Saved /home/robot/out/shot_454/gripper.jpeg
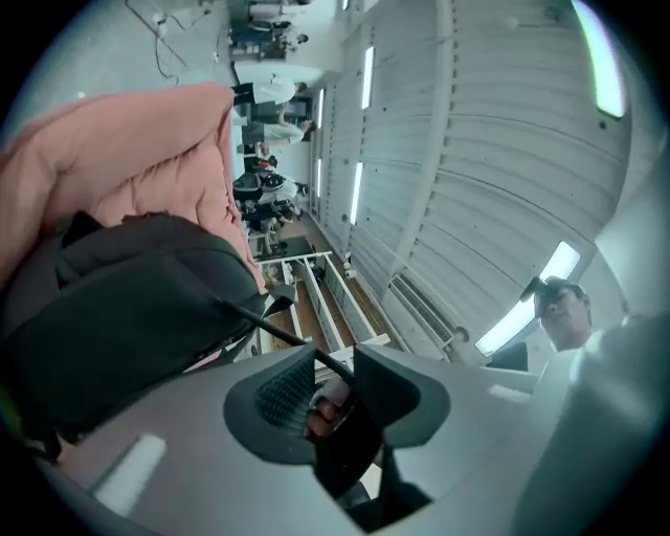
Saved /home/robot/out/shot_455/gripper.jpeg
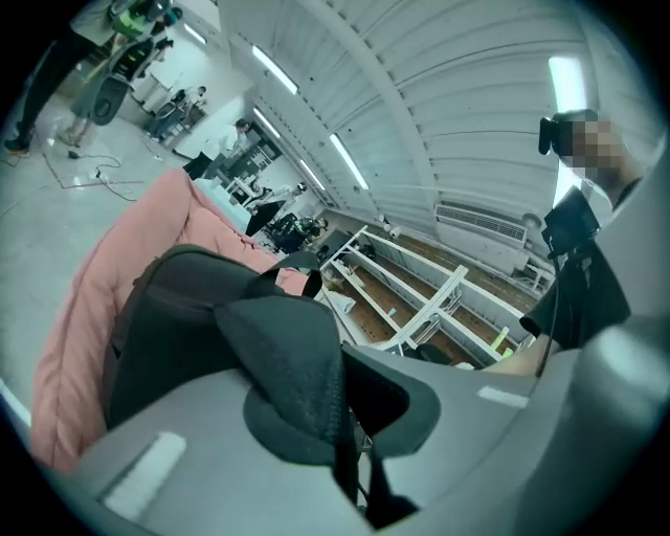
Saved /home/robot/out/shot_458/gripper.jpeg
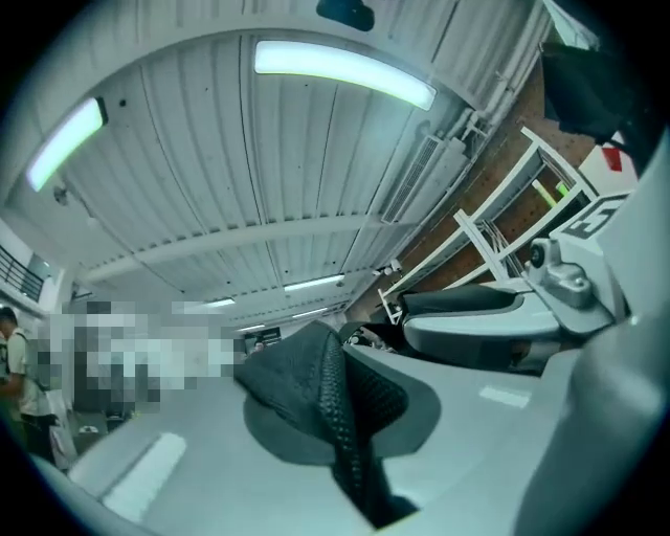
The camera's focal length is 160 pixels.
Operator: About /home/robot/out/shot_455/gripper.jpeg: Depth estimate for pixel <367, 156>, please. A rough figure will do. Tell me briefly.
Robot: About 2.7 m.
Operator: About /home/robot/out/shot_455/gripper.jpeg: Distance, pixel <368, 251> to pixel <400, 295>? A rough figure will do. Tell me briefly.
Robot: roughly 1.0 m
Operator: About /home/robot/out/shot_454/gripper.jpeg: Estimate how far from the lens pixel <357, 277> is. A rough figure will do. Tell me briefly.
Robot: Approximately 3.6 m.
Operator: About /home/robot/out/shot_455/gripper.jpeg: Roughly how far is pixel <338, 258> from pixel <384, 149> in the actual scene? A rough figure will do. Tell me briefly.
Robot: Best guess: 2.2 m.
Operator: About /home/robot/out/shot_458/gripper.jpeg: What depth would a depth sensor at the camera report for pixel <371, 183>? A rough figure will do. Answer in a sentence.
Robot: The camera is 1.9 m from pixel <371, 183>.
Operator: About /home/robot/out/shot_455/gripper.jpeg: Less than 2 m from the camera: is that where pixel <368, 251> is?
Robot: no
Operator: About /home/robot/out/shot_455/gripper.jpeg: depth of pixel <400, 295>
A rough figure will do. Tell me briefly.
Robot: 2.4 m, roughly.
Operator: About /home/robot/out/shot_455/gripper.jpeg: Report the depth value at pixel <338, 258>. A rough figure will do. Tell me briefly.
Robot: Maybe 3.2 m.
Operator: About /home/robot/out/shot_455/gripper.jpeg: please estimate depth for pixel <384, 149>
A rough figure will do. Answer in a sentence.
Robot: The depth is 2.2 m.
